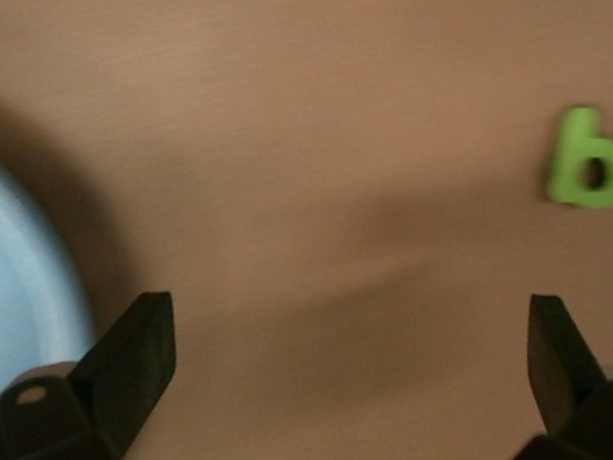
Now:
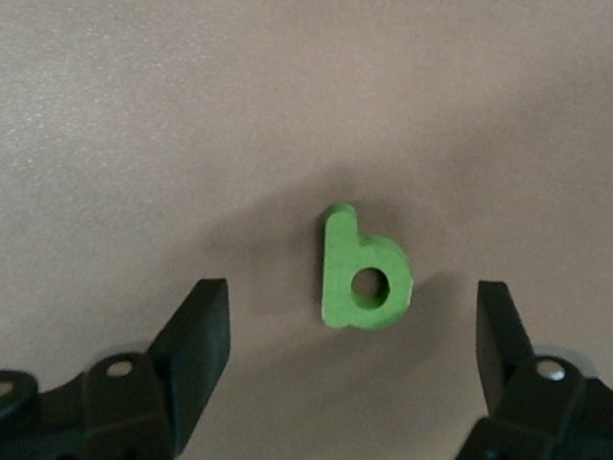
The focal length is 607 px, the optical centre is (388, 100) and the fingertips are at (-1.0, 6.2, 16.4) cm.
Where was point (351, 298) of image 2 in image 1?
[578, 180]
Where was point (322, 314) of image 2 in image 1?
[548, 189]
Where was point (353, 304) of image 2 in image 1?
[578, 185]
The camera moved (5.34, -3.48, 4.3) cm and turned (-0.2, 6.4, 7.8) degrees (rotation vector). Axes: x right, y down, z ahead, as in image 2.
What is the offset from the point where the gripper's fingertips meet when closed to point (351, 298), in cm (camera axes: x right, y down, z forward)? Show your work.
Match in image 1: (578, 180)
Lens distortion: small
Corrected for the turn = (578, 180) rotated by (0.2, -6.4, -7.8) degrees = (514, 154)
Disparity in x = 514 - 351 = 163 px
Pixels from centre = 514 - 388 = 126 px
Depth = (focal length · move right - pixels from centre · move ahead) / disparity = (607 · 5.34 - 126 · 4.3) / 163 = (3241.38 - 541.8) / 163 = 2699.58 / 163 = 16.6 cm
Right of the camera = (x - centre x) · depth / focal length = (351 - 388) · 16.6 / 607 = -1.0 cm
Down from the camera = (y - centre y) · depth / focal length = (298 - 100) · 16.6 / 607 = 5.4 cm
From the fingertips = (right, down, depth) - fingertips = (-1.0, 5.4, 16.6) - (-1.0, 6.2, 16.4) = (0.0, -0.8, 0.2) cm
Between the fingers? yes
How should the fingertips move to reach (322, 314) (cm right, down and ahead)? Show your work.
Match in image 1: (548, 189)
Lens distortion: small
Corrected for the turn = (548, 189) rotated by (0.2, -6.4, -7.8) degrees = (488, 167)
Disparity in x = 488 - 322 = 166 px
Pixels from centre = 488 - 388 = 100 px
Depth = (focal length · move right - pixels from centre · move ahead) / disparity = (607 · 5.34 - 100 · 4.3) / 166 = (3241.38 - 430) / 166 = 2811.38 / 166 = 16.9 cm
Right of the camera = (x - centre x) · depth / focal length = (322 - 388) · 16.9 / 607 = -1.8 cm
Down from the camera = (y - centre y) · depth / focal length = (314 - 100) · 16.9 / 607 = 6.0 cm
From the fingertips = (right, down, depth) - fingertips = (-1.8, 6.0, 16.9) - (-1.0, 6.2, 16.4) = (-0.8, -0.2, 0.5) cm
Between the fingers? yes
